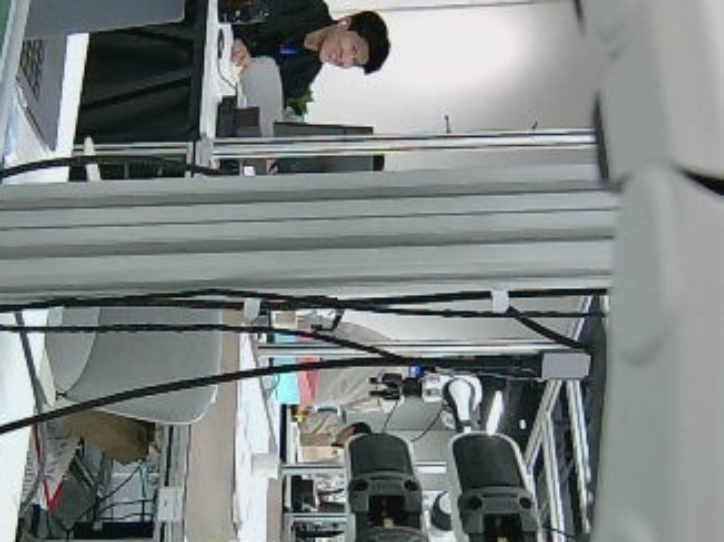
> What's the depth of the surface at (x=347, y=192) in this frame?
about 56.1 centimeters
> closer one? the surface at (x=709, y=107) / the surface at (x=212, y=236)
the surface at (x=709, y=107)
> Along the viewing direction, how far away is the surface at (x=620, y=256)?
about 9.4 centimeters
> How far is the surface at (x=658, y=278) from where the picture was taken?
about 8.8 centimeters
